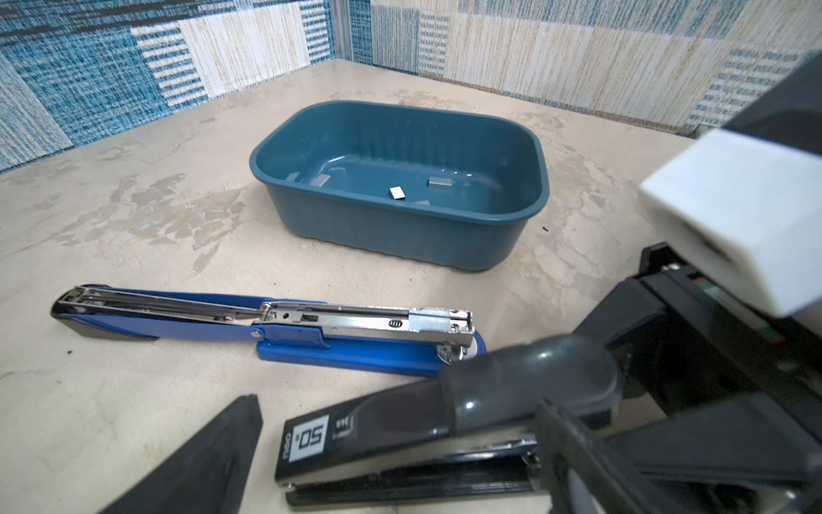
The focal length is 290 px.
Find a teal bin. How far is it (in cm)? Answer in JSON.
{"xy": [463, 163], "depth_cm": 33.1}
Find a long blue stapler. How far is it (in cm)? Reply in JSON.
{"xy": [389, 339], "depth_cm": 18.2}
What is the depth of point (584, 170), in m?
0.356
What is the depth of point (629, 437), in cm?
10.0
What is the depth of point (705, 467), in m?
0.087
